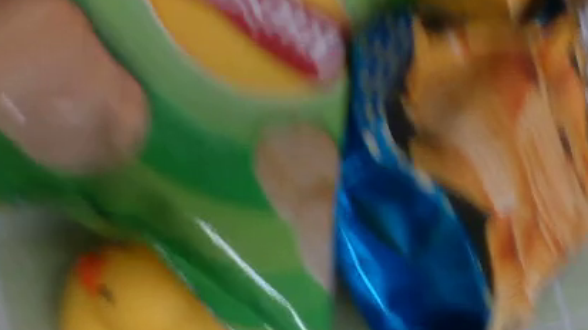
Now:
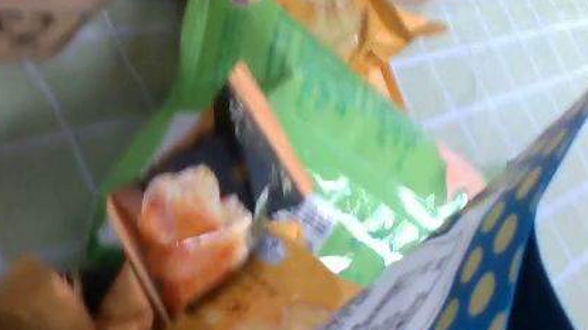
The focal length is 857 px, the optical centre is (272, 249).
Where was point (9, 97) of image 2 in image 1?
out of view
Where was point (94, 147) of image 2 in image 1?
out of view
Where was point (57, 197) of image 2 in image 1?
out of view
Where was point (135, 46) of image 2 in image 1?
out of view
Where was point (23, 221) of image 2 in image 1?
out of view
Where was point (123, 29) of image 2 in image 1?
out of view
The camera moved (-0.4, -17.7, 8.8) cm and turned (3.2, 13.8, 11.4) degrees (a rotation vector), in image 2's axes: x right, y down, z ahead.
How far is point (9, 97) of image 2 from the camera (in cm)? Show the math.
Match in image 1: out of view, so can't triangulate
Depth by eye ≈ 29.4 cm
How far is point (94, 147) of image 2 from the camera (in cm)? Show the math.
Match in image 1: out of view, so can't triangulate
Depth by eye ≈ 31.0 cm
